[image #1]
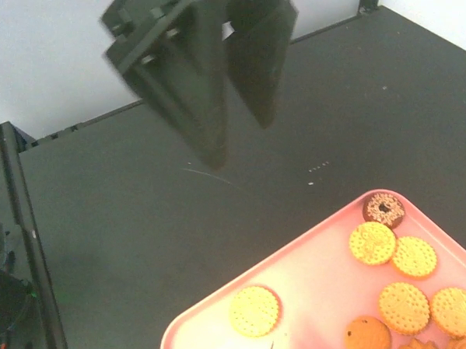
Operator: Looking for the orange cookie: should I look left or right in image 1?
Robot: right
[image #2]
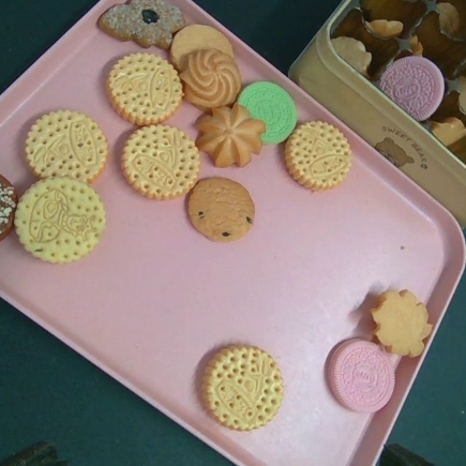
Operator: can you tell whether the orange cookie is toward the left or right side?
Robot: left
